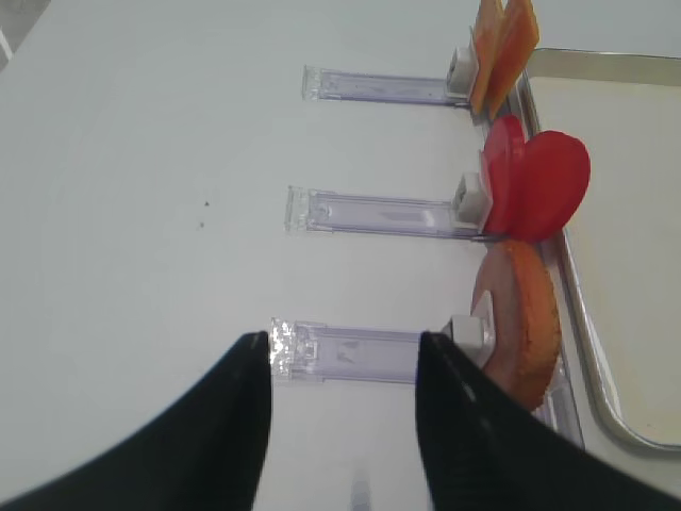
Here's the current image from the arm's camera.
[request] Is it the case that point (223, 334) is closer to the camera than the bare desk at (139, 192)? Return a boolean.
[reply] True
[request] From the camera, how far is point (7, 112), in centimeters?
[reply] 45.1 cm.
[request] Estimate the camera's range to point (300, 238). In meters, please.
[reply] Approximately 0.383 m.
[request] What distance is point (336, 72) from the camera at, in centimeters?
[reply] Around 49.8 cm.
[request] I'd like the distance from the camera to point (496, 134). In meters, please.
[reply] It's 0.367 m away.
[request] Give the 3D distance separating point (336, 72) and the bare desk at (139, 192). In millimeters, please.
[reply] roughly 215 mm
